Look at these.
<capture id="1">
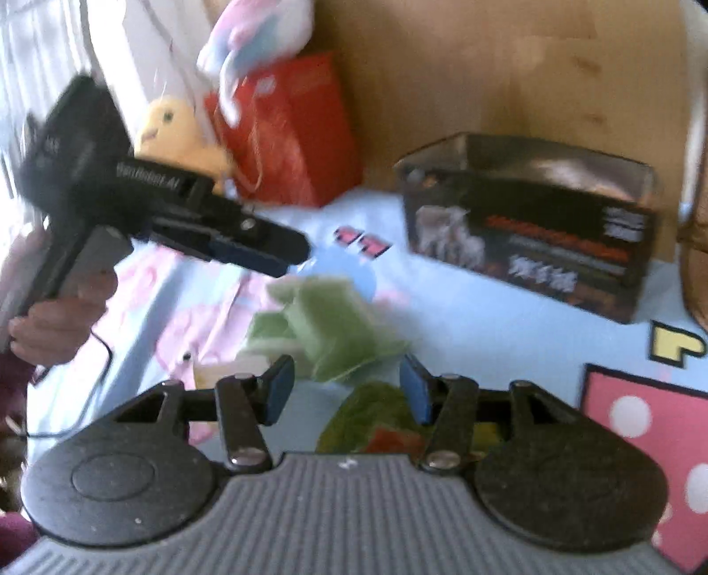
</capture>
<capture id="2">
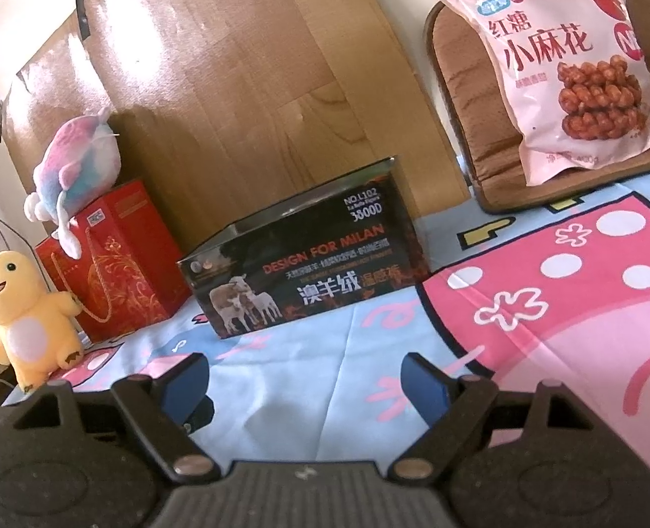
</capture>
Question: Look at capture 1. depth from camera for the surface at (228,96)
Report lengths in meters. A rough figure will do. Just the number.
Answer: 0.34

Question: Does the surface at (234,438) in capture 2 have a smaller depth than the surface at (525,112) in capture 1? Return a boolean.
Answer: True

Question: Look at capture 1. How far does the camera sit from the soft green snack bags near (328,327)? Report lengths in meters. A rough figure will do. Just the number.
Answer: 0.18

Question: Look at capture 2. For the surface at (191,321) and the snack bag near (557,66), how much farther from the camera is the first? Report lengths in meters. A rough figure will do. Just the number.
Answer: 0.16

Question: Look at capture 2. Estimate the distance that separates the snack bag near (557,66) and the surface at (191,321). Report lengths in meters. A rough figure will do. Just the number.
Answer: 0.49

